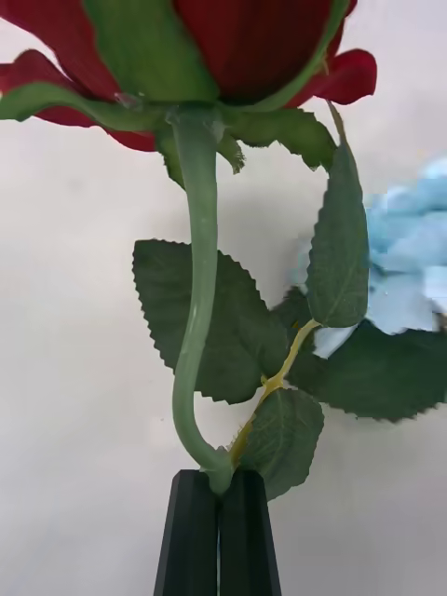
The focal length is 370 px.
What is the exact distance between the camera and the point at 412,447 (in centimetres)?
22.0

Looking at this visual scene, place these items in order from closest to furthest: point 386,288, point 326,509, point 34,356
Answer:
point 386,288, point 34,356, point 326,509

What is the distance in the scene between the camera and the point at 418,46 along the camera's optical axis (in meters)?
0.238

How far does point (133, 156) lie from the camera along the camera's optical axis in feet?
0.658

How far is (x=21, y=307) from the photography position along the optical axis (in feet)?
0.610

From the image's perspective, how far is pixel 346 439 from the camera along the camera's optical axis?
0.213 m

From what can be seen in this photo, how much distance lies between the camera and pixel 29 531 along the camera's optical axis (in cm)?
18.1

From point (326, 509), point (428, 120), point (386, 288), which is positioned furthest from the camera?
point (428, 120)

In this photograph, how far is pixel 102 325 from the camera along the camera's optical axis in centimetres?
19.3

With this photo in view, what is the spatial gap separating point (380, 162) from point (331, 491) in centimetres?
20.1

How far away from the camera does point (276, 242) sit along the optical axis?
0.696ft

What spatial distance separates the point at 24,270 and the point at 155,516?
5.76 inches

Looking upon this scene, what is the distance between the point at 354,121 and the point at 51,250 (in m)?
0.195

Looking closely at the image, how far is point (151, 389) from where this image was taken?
7.69 inches

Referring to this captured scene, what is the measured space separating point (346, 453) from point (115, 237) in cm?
18.1

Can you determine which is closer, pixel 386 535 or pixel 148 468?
pixel 148 468

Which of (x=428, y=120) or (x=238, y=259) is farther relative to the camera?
(x=428, y=120)

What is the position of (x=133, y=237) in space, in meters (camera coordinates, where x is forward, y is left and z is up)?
(0.198, 0.048, 0.033)

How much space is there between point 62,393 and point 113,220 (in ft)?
0.311

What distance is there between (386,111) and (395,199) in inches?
3.84

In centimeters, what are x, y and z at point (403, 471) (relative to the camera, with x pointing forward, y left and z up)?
(21.8, -11.0, -10.5)

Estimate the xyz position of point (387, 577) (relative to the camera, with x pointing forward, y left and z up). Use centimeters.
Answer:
(21.3, -9.8, -16.5)
